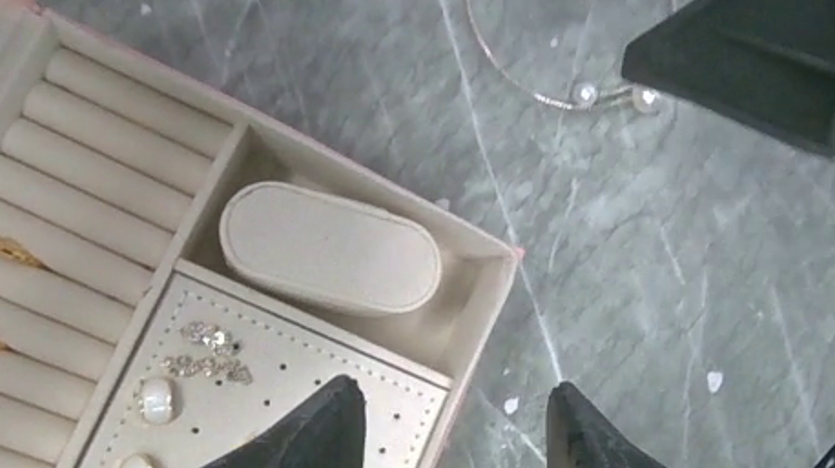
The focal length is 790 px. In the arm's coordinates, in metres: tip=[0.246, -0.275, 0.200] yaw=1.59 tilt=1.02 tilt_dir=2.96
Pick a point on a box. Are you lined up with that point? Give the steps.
Box: pixel (13, 275)
Where the gripper would land, going straight down: (331, 389)
Offset right in the picture ~ -0.106 m
Offset up in the picture ~ 0.033 m
Picture right, in the arm's axes = (cos(yaw), sin(yaw)) = (cos(1.59), sin(1.59)) = (-0.019, 1.000)
Picture up, in the arm's axes = (-sin(yaw), cos(yaw)) = (-1.000, -0.019)
Move = offset right * picture right + offset up * picture up = -0.106 * (-0.019, 1.000) + 0.033 * (-1.000, -0.019) = (-0.031, -0.107) m
Goal = tip + move = (0.246, -0.275) + (-0.031, -0.107) = (0.215, -0.382) m
Length of the move = sqrt((-0.031)**2 + (-0.107)**2) = 0.111 m
Lined up (within 0.02 m)? 0.111 >= 0.02, so no
